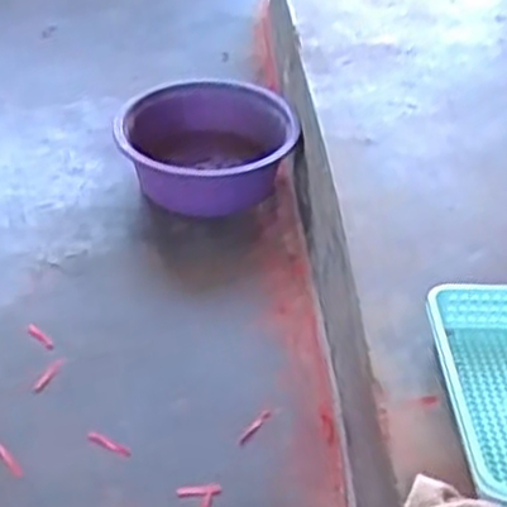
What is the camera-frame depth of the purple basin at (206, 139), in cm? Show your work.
Edges: (113, 136), (299, 136)
Real size across the view ≈ 29.1 cm
Apparent size = 299 - 113 = 186 px
Focal length ≈ 880 px
Distance = focal length · real size / apparent size = 880 · 29.1 / 186 = 137.7 cm
